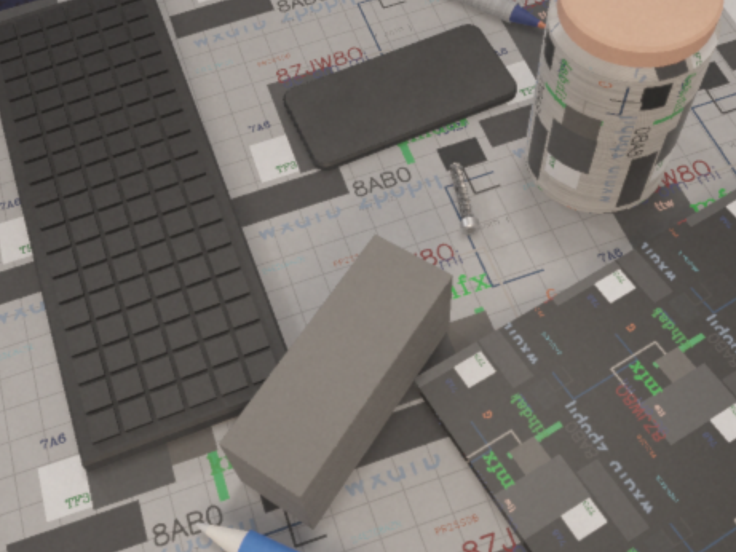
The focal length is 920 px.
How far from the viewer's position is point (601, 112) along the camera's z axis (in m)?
0.495

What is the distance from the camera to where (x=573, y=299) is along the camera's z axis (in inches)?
21.47

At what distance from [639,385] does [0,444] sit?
0.367m

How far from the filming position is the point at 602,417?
51.0 centimetres

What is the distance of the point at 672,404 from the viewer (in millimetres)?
512

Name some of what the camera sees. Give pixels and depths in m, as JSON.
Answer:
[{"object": "jar", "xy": [620, 70], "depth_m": 0.469}, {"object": "phone", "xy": [398, 96], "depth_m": 0.626}, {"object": "keyboard", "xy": [128, 225], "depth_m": 0.578}]

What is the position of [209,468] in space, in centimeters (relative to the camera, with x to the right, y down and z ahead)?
(-8.9, 10.9, 51.6)

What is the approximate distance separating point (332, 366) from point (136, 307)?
149mm

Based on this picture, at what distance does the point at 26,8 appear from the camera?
2.283ft

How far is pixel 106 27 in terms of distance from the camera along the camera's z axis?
0.659 meters

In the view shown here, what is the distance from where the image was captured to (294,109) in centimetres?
62.6

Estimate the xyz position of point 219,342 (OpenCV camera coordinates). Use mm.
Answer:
(-87, 39, 535)

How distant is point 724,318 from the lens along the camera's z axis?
53.5 centimetres

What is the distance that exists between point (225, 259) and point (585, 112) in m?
0.227

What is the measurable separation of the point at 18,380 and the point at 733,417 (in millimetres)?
412
